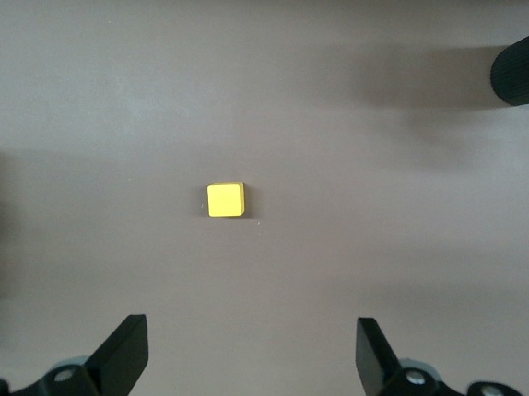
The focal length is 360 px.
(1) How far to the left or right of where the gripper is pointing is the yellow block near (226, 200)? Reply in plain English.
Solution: Approximately 6.6 cm left.
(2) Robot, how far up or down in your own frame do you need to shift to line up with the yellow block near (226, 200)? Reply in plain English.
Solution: Just 1.0 cm up.
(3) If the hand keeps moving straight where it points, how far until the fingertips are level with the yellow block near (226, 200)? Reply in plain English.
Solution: Approx. 38.5 cm.
